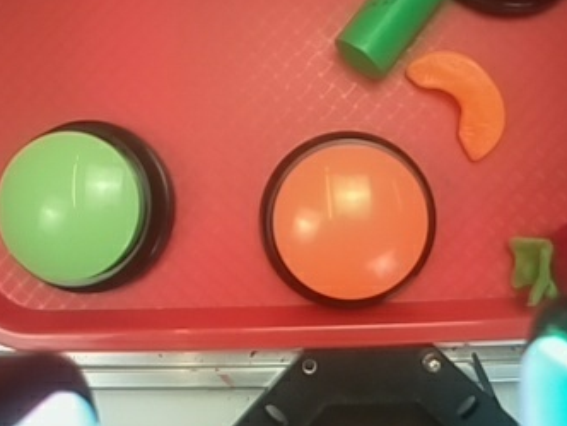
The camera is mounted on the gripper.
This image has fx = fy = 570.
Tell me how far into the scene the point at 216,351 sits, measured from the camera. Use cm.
About 28.9 centimeters
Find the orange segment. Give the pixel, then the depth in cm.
463,100, 27.8 centimeters
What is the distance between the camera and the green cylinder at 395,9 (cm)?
About 26.6 centimeters
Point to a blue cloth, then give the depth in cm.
Not in this picture
